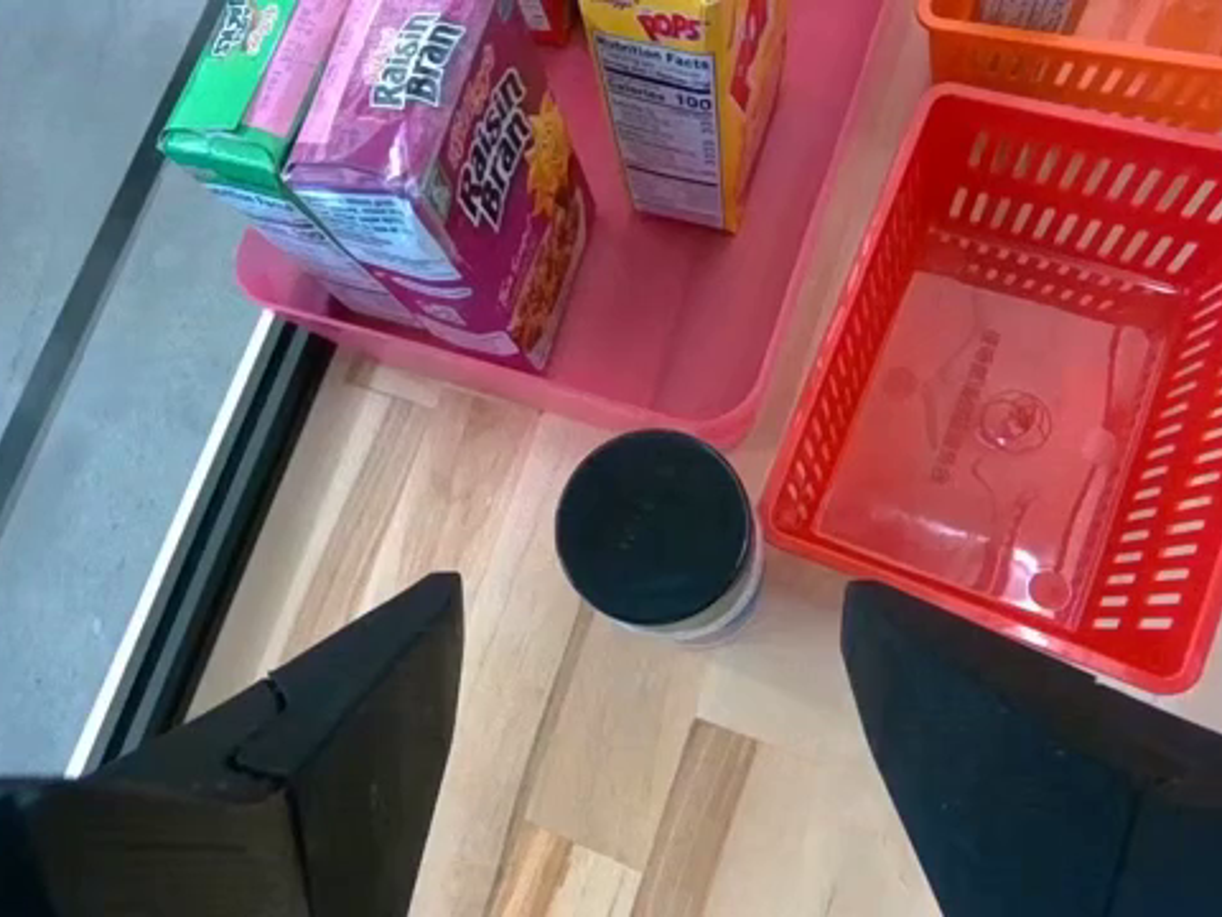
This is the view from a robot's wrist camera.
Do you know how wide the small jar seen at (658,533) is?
1.8 inches
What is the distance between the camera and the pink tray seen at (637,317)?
12.4 inches
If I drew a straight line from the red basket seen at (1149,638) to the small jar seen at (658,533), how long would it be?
5.6 inches
